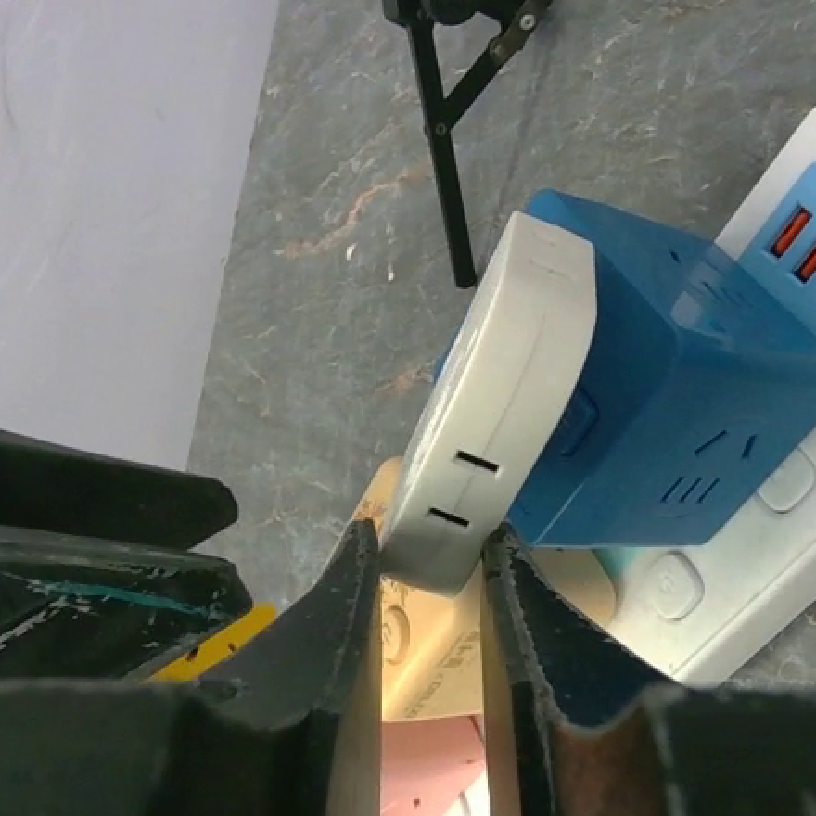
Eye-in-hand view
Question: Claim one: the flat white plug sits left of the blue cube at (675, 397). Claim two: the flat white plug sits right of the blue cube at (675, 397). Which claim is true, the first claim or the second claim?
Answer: the first claim

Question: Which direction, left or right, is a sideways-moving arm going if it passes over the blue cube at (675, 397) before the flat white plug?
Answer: left

